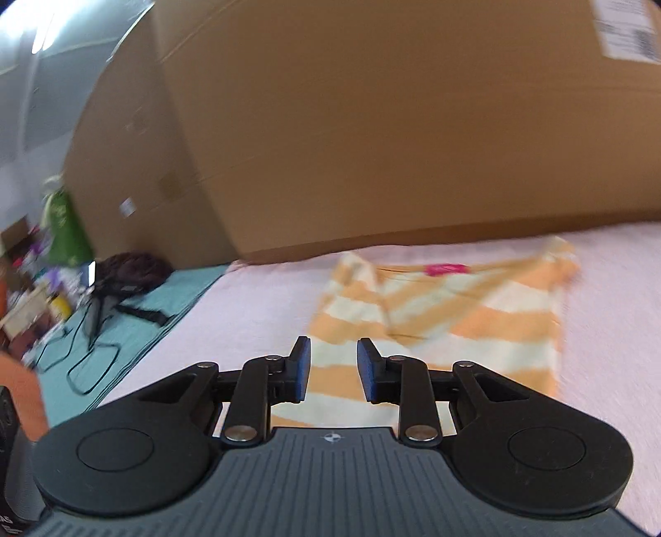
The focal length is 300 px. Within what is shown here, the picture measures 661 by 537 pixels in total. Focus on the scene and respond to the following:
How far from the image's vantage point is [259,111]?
0.335m

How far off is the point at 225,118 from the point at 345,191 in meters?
0.190

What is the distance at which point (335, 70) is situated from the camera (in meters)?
0.274

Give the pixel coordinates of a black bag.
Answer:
(127, 272)

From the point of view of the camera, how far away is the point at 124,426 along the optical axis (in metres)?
0.049

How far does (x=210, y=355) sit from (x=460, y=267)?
0.284m

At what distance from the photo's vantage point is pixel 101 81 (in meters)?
0.449

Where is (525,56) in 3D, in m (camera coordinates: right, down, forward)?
(0.174, -0.191, 0.192)

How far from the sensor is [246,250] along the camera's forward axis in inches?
19.24

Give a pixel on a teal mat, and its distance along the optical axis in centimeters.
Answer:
[136,326], 50.1 centimeters

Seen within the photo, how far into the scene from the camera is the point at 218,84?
33.1 centimetres

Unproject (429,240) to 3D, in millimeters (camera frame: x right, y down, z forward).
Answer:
(114, -31, 360)

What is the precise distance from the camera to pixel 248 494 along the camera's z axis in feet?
0.126

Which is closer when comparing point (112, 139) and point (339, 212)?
point (339, 212)

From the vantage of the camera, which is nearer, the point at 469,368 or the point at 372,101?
the point at 469,368

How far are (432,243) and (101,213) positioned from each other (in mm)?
943

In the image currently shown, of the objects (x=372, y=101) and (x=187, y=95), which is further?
(x=187, y=95)

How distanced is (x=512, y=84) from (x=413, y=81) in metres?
0.097

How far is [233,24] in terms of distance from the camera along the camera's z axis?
0.274 meters
